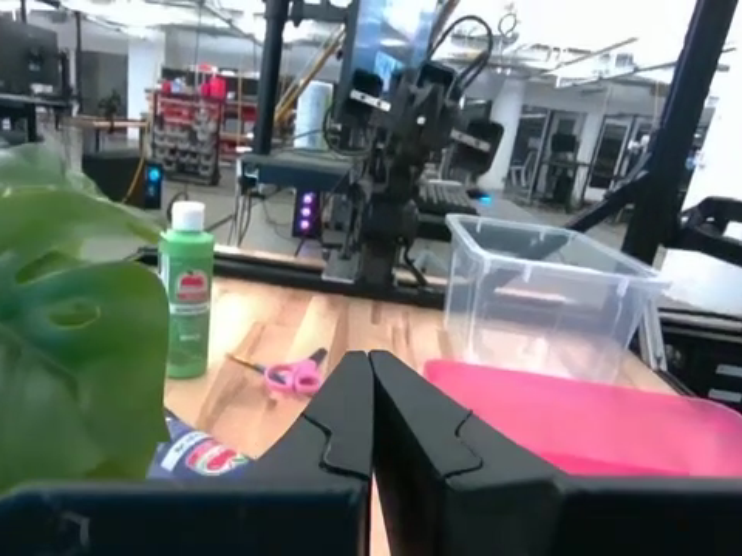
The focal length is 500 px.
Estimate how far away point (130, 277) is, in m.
0.14
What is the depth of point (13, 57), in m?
3.97
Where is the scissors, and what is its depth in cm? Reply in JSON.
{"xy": [292, 376], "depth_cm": 49.4}
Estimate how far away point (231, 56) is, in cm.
493.2
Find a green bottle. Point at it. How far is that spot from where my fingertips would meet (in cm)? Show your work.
Where the fingertips would meet: at (369, 370), depth ≈ 11.0 cm
Green bottle: at (187, 294), depth ≈ 45.2 cm
Forward = object depth − fingertip depth = 45.2 − 11.0 = 34.2 cm
Right of the fingertips ≈ -13.2 cm
Down from the fingertips ≈ -0.9 cm
Distance = √(forward² + right² + down²) = √(34.2² + (-13.2)² + (-0.9)²) = 36.7 cm
